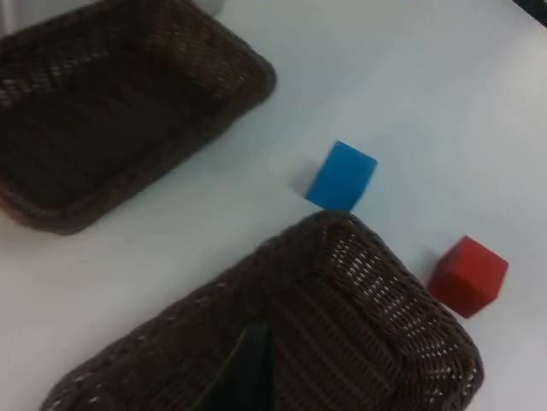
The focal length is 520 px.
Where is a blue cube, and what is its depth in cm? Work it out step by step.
Pixel: (343, 175)
Edge pixels: (320, 168), (364, 191)
Apparent span = √((364 − 320)² + (191 − 168)²) = 50 px
Actual span ≈ 4.8 cm
Depth = focal length × actual span / apparent span = 520 × 4.8 / 50 = 49.9 cm
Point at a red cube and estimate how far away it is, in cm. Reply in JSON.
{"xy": [469, 274], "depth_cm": 48.2}
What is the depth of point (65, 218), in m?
0.386
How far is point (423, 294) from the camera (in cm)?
43.6
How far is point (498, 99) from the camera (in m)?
0.732
